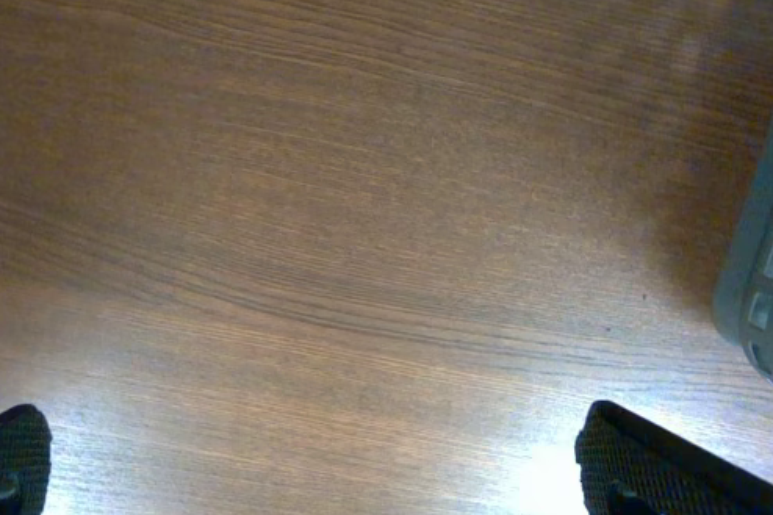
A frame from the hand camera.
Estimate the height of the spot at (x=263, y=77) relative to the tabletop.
About 0.0 centimeters.
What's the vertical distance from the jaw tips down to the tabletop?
About 24.0 centimeters.
